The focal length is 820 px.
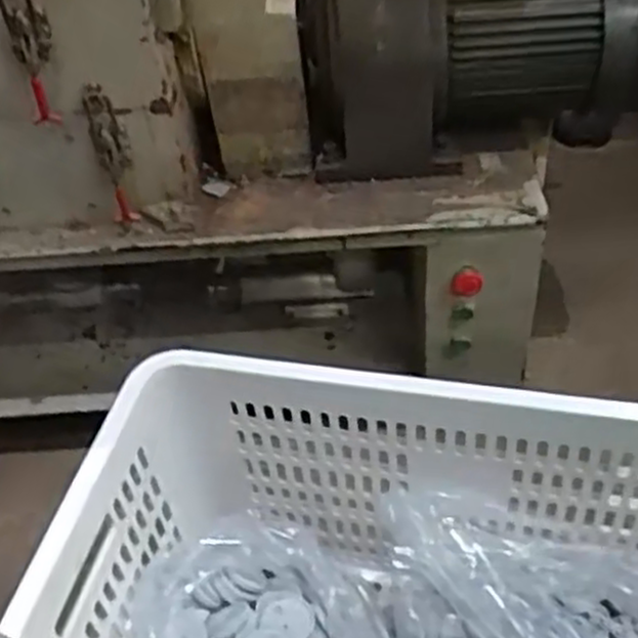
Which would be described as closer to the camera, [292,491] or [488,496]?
[488,496]

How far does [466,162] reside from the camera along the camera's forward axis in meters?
1.145

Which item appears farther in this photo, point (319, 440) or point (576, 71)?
point (576, 71)

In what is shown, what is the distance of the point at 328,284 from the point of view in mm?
1385

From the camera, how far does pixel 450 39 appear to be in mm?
1091

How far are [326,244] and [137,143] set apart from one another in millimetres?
267

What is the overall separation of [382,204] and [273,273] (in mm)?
325

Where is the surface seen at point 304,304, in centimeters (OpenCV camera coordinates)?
(-2.5, -2.5, 143.0)

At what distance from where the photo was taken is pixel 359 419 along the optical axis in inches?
27.24

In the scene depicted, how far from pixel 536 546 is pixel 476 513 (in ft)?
0.208

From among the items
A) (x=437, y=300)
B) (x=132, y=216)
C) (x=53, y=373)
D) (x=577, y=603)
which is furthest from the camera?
(x=53, y=373)

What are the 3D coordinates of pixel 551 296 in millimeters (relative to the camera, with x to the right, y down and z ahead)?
(415, -40, 1451)

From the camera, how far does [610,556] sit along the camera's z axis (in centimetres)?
73.1

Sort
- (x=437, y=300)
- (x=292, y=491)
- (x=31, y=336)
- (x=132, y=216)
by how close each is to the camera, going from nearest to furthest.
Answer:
(x=292, y=491), (x=132, y=216), (x=437, y=300), (x=31, y=336)

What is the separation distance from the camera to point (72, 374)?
135.5cm

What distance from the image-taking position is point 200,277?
4.589 feet

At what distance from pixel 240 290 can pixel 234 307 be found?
0.047m

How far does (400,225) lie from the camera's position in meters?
1.069

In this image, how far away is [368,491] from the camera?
76.3cm

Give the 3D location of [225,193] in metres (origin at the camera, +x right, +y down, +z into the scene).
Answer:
(-0.128, -0.173, 1.136)

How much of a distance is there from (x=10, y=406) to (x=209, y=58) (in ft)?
2.111

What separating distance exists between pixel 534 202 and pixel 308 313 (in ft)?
1.629
